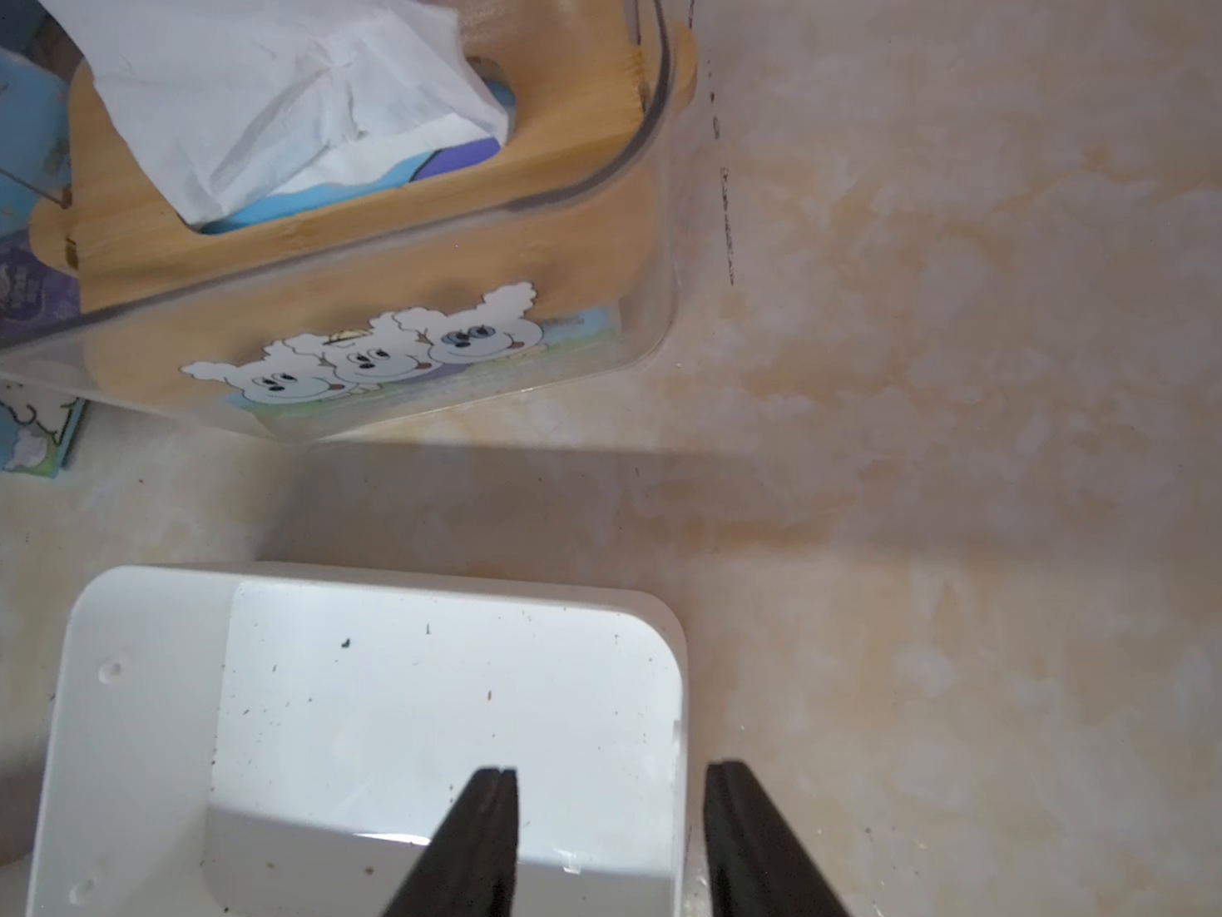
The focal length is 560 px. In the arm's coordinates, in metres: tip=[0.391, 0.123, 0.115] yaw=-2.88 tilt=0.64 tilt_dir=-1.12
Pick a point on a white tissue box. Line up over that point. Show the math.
White tissue box: at (405, 718)
Spot straight below the gripper: (646, 697)
Offset right in the picture: about -0.089 m
Offset up in the picture: about -0.010 m
Picture right, in the arm's axes = (cos(yaw), sin(yaw)) = (cos(-2.88), sin(-2.88)) = (-0.966, -0.259)
Picture up, in the arm's axes = (-sin(yaw), cos(yaw)) = (0.259, -0.966)
Move = offset right * picture right + offset up * picture up = -0.089 * (-0.966, -0.259) + (-0.010) * (0.259, -0.966) = (0.083, 0.033) m
Target = tip + move = (0.391, 0.123) + (0.083, 0.033) = (0.474, 0.156) m
Length of the move = sqrt(0.083^2 + 0.033^2) = 0.089 m
Lined up before the move (within 0.02 m)? 0.089 >= 0.02, so no
